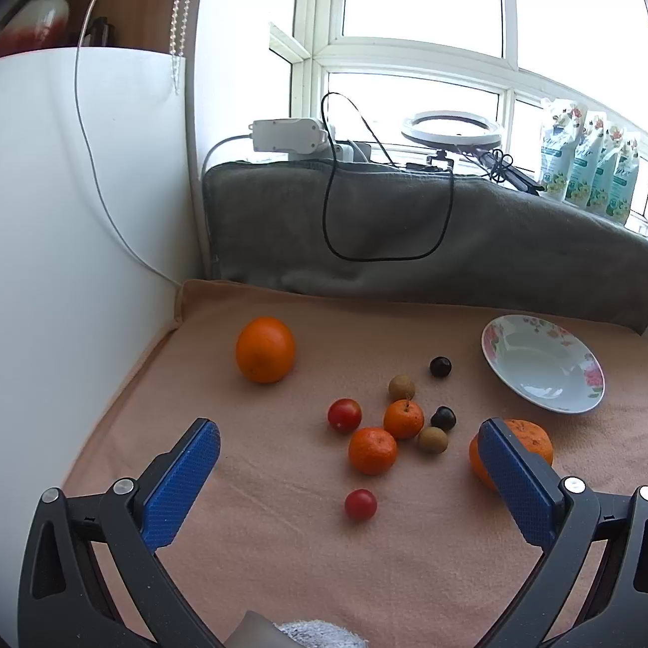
1. Sliding the floral plate @ (534, 356) straight sideways out of the frame, which way is the shorter trip, right or left?
right
2. Holding which one near the lens would still let the robot see more of the scene, the big orange @ (265, 345) or the small red tomato @ (345, 412)?
the small red tomato
